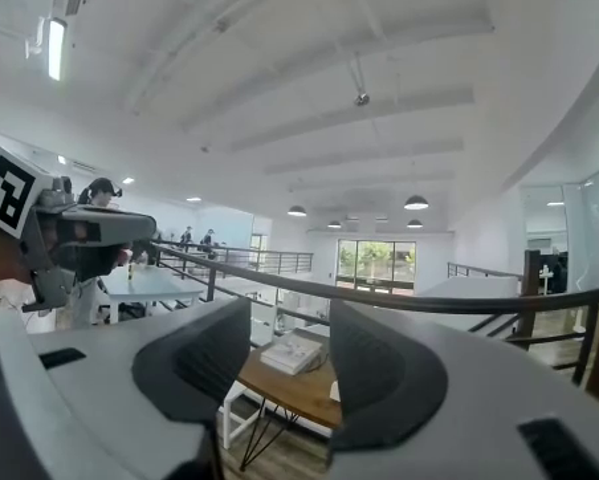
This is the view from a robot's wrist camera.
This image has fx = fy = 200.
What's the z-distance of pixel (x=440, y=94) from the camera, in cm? 247.6 centimetres
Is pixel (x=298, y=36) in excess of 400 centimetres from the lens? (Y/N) N
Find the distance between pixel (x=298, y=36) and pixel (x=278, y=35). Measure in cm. 26.3 centimetres
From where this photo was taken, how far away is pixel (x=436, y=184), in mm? 5637 millimetres
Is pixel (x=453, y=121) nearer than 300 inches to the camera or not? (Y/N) Y
